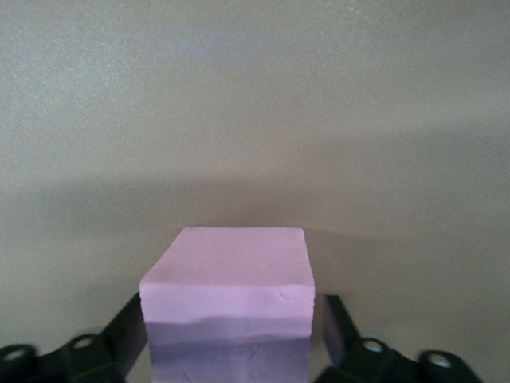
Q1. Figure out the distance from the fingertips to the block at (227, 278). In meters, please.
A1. 0.06 meters

